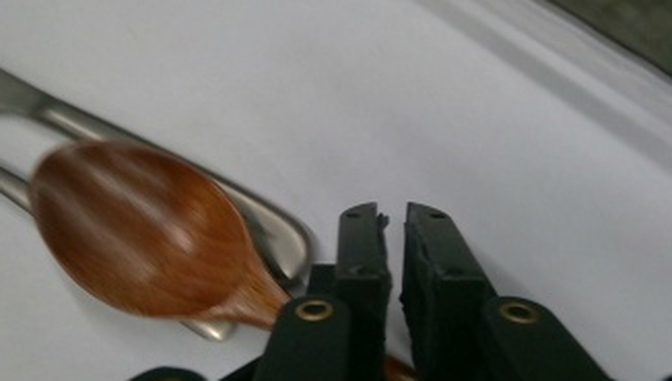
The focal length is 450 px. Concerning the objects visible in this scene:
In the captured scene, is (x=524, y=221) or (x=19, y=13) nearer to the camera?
(x=524, y=221)

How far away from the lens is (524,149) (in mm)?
140

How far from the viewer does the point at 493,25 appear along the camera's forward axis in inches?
6.47

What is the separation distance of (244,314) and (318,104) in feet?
0.25

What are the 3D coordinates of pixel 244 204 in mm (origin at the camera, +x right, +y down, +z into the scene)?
(-28, 4, 137)

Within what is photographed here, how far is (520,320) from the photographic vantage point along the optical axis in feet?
0.22

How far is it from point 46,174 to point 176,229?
0.130 feet

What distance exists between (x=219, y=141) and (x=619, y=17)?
0.14m

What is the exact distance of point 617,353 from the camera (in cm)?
11.0

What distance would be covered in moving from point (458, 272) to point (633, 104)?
11.2 centimetres

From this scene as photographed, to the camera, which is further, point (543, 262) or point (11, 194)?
point (11, 194)

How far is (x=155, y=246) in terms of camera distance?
11.9cm

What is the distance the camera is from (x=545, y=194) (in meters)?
0.13

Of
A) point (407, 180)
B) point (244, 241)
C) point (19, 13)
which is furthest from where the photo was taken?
point (19, 13)

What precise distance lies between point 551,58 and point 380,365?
0.425 feet

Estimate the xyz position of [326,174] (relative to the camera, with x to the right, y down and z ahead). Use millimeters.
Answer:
(-3, -5, 142)

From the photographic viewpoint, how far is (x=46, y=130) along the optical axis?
0.523 feet

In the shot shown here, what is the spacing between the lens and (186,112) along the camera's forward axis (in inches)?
6.25

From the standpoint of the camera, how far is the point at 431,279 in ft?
0.24

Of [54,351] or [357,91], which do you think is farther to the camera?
[357,91]

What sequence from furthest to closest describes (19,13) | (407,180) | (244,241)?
(19,13)
(407,180)
(244,241)

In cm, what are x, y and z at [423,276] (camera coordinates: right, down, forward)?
(1.6, 1.6, 8.0)

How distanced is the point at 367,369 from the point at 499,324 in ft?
0.08
